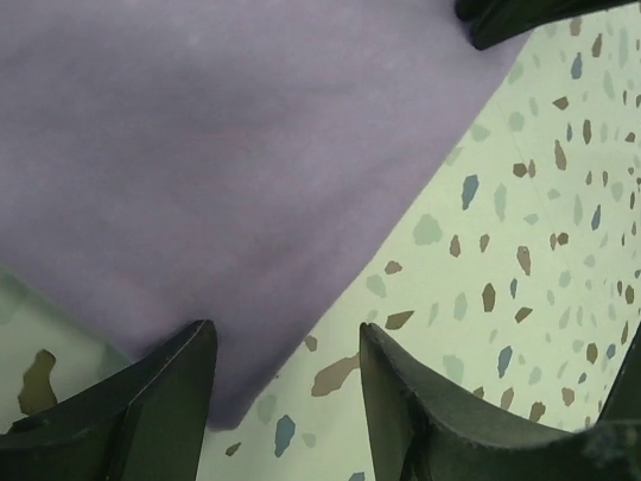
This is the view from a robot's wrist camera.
Work out how far the surface at (410, 454) is from the camera's viewpoint. 78 millimetres
Is it the surface at (373, 213) or the surface at (573, 107) that's closer to the camera? the surface at (373, 213)
From this vantage point, how far off is the surface at (122, 44)? 130 millimetres
the depth at the surface at (112, 108)? 131 millimetres
Is the surface at (74, 207) in excess of 60 millimetres from the lens? Reply YES or NO. YES
What depth would a depth sensor at the camera report for the surface at (81, 312)? 129 millimetres
Estimate the true distance between the surface at (573, 107) and the surface at (410, 454). 291 millimetres
